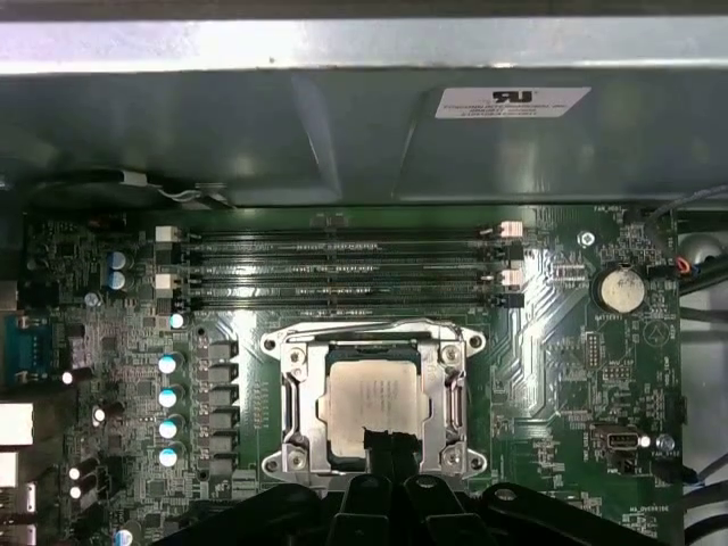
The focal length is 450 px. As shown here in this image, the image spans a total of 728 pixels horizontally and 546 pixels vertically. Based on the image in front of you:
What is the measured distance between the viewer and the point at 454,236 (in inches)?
8.12

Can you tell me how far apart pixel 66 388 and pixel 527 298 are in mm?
214

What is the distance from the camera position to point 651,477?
208 millimetres

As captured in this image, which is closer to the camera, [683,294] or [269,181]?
[269,181]

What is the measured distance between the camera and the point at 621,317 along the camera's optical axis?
20.9cm

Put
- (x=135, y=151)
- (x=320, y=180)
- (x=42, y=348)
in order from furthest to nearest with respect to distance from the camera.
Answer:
(x=42, y=348) > (x=320, y=180) > (x=135, y=151)

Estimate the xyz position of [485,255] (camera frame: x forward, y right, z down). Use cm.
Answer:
(20.4, 5.6, -1.1)

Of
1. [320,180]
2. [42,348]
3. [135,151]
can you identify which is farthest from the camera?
[42,348]

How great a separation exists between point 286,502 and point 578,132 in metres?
0.12

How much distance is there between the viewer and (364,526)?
8.8 centimetres

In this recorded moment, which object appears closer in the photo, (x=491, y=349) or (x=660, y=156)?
(x=660, y=156)

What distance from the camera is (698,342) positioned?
224mm

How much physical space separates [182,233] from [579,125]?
0.519 feet

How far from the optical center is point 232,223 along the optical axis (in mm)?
209

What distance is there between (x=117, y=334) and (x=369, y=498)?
0.16 meters

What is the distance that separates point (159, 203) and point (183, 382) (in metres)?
0.08

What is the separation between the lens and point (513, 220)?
0.683 ft

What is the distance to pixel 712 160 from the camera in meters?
0.15

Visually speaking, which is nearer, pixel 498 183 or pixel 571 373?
pixel 498 183

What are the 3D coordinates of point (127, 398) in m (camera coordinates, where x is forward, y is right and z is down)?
(0.208, -0.109, 0.055)

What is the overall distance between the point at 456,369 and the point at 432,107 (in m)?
0.13

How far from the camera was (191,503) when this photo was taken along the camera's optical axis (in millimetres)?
207

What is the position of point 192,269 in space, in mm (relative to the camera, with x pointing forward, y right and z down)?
(203, -76, -5)
